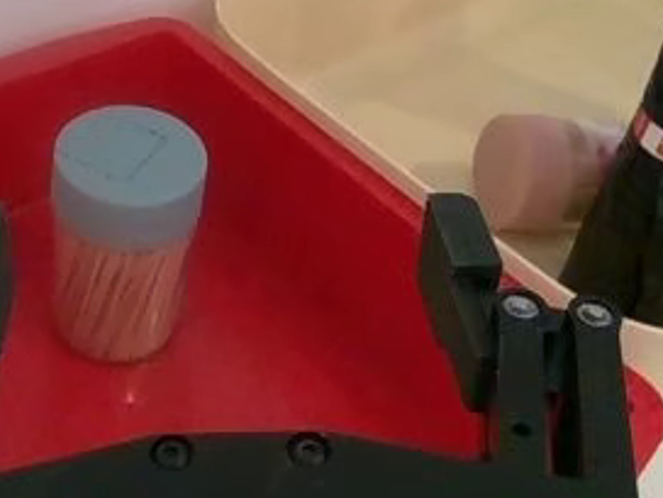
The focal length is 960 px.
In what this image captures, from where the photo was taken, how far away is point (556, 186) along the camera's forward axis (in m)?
0.447

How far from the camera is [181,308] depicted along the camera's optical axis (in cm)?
38.3

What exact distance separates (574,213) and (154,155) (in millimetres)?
221

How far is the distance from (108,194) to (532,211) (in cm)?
22.3

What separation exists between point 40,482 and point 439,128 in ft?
1.383

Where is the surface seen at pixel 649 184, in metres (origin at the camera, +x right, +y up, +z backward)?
(0.116, 0.025, -0.373)

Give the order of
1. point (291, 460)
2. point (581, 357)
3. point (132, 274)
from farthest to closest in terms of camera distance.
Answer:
point (132, 274)
point (581, 357)
point (291, 460)

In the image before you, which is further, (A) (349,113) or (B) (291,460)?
(A) (349,113)

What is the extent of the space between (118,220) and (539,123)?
22.6 centimetres

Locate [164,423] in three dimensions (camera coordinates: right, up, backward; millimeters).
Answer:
(-60, -62, -346)

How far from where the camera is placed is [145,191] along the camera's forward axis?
0.302 metres

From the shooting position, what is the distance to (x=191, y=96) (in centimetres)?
40.3

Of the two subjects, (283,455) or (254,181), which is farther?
(254,181)

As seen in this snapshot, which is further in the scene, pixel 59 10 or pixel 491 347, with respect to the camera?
pixel 59 10

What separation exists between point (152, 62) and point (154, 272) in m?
0.117

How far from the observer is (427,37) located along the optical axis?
0.563 m

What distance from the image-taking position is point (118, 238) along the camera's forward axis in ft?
1.006

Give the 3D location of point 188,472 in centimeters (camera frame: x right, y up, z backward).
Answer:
(-1.8, -2.7, -12.1)

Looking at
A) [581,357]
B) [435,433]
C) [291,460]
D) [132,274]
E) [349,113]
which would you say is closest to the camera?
[291,460]

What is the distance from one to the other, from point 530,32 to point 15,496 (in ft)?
1.795

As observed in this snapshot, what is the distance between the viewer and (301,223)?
0.383m

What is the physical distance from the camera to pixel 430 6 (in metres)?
0.553

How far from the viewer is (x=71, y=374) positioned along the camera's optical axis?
348 mm
